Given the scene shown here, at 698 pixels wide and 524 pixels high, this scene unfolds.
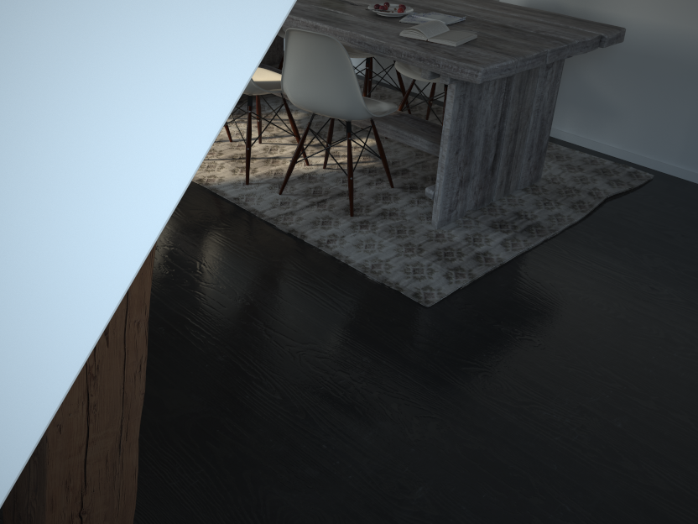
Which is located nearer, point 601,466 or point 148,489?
point 148,489

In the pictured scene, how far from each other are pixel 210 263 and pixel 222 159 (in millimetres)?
1042

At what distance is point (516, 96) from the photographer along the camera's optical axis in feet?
10.8

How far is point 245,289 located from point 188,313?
0.25 meters

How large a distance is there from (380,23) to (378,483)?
2.01 m

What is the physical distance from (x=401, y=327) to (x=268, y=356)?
485mm

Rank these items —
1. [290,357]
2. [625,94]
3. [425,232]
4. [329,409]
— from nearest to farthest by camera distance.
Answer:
1. [329,409]
2. [290,357]
3. [425,232]
4. [625,94]

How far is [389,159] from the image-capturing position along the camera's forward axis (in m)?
3.91

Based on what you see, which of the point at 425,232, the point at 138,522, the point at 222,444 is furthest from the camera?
the point at 425,232

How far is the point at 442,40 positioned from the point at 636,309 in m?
1.26

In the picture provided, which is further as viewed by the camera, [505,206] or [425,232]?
[505,206]

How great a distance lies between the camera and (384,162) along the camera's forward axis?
351 cm

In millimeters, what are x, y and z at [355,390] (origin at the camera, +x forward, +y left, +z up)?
(2278, -19, -394)

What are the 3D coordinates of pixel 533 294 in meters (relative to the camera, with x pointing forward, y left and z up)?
(2.83, -0.70, -0.12)

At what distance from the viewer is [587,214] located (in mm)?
3459

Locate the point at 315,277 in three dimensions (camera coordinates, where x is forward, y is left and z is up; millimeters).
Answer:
(2844, 130, -59)

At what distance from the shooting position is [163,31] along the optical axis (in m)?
0.27

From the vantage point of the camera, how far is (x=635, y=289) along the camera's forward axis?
2.91 metres

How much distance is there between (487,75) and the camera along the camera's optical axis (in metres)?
2.67

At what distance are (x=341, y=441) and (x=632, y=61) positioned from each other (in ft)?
9.28

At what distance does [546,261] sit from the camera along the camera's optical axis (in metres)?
3.06

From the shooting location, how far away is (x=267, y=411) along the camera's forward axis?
218 centimetres

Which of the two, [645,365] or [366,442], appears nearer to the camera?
[366,442]
